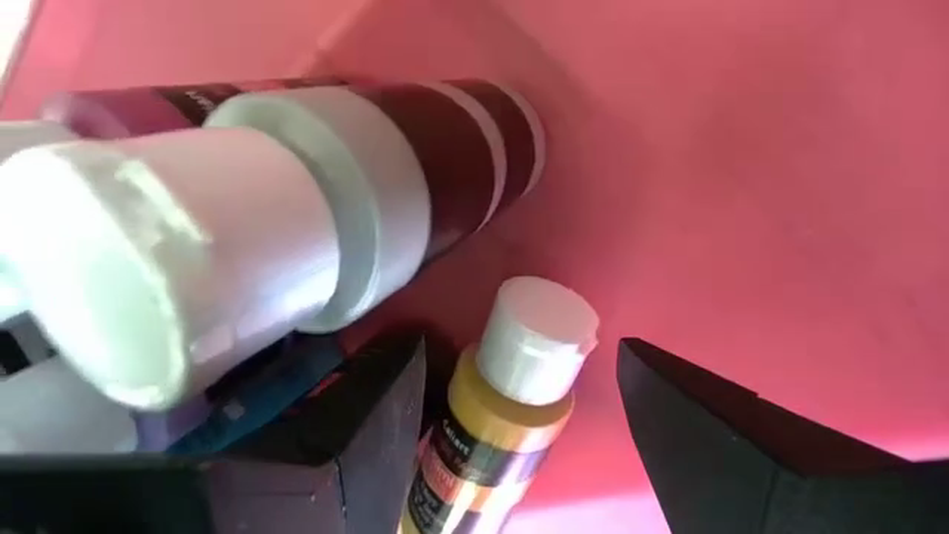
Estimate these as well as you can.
Question: To get the tool pointing straight at the small yellow bottle at (498,429), which way do I go and by how much? Answer in a sentence.
Answer: The gripper is lined up with the small yellow bottle at (498,429) once it moves 0.5 cm left and 1.6 cm down.

Question: From the wrist cam's point of view, where is the white cap at (539,341) relative to the gripper's aim, horizontally and vertically? Answer in a sentence.
Answer: In the wrist camera view, aligning the jaws with the white cap at (539,341) takes a move of 0.3 cm right and 0.6 cm up.

